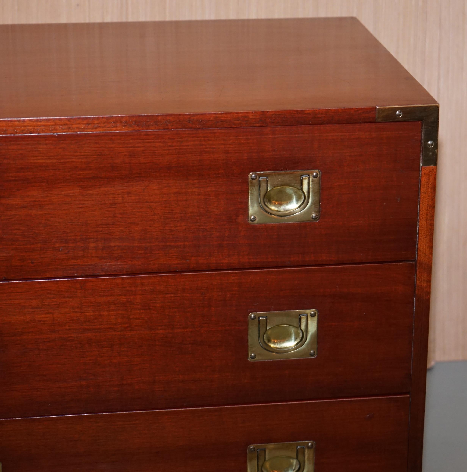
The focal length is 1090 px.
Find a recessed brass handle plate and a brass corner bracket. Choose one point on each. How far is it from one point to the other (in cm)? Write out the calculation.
Recessed brass handle plate: at (284, 196), depth ~ 133.1 cm
Brass corner bracket: at (417, 116), depth ~ 130.0 cm
Difference across the image ~ 18.5 cm
Depth difference = 133.1 - 130.0 = 3.1 cm
Distance = sqrt(difference across the image**2 + depth difference**2) = sqrt(18.5**2 + 3.1**2) = 18.8 cm
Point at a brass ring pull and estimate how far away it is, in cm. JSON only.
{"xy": [284, 197], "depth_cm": 133.2}
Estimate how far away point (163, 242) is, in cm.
133.8
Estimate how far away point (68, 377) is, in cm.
139.1
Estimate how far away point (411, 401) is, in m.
1.438
